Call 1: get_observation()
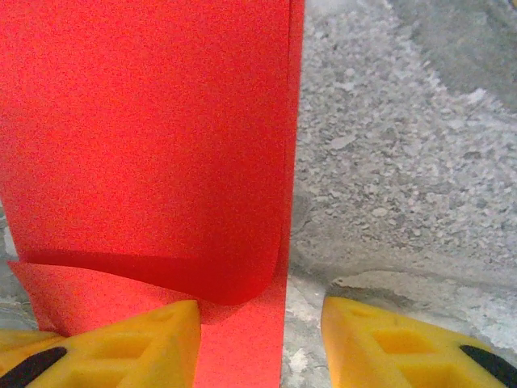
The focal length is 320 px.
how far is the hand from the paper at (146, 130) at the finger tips I'd put it at 2.5 inches.
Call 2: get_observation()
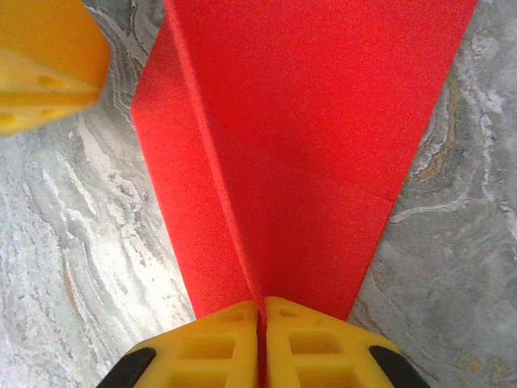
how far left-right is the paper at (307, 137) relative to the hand About 0.5 inches right, I think.
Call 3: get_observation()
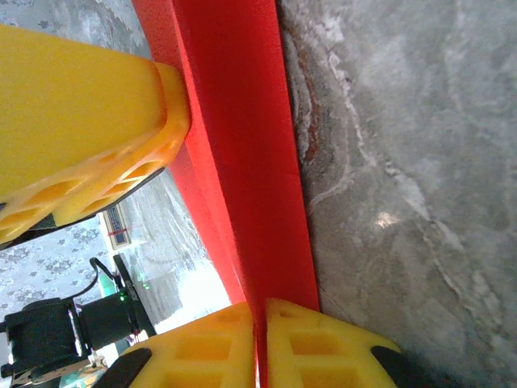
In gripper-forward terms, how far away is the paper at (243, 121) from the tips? Estimated 0.3 inches.
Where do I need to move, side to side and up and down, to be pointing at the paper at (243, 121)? 0.2 inches left and 2.2 inches up to line up with the paper at (243, 121).
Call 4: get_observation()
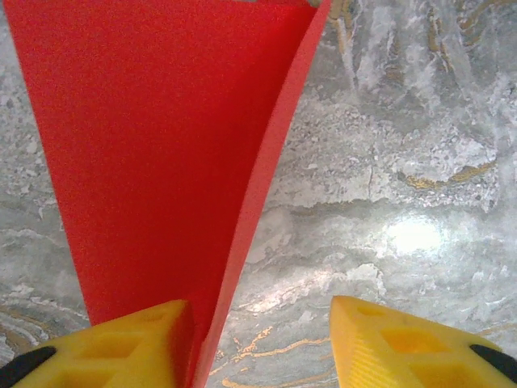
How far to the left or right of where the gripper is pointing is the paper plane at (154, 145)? My estimate is 1.4 inches left.
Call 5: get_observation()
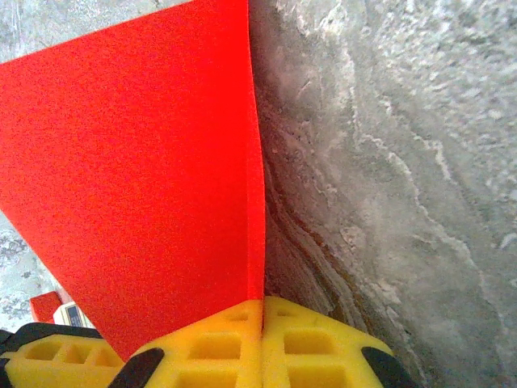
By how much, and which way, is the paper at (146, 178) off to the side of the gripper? 1.4 inches left, approximately.
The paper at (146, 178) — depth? Close to 3.7 inches.
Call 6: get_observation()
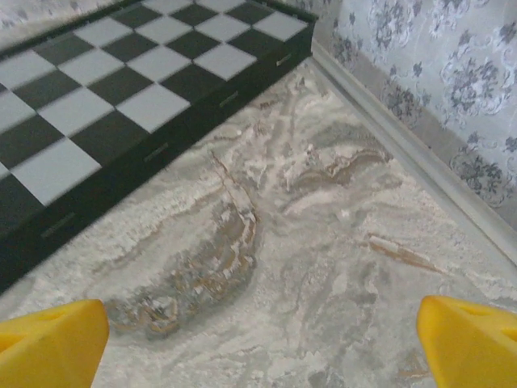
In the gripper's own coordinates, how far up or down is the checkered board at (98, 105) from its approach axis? A correction of 1.3 inches up.
